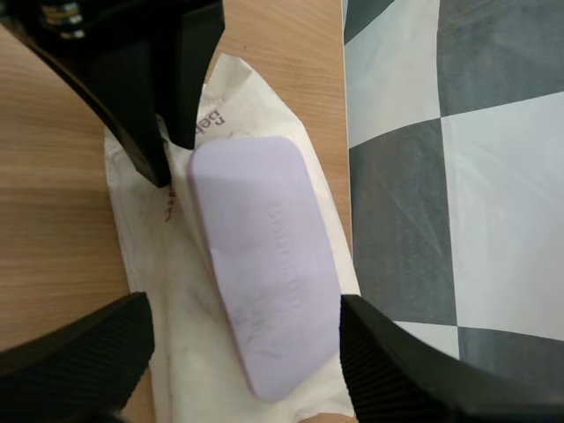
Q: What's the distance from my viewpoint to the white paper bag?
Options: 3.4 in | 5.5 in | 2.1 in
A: 5.5 in
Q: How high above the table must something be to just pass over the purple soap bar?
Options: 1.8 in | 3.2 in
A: 3.2 in
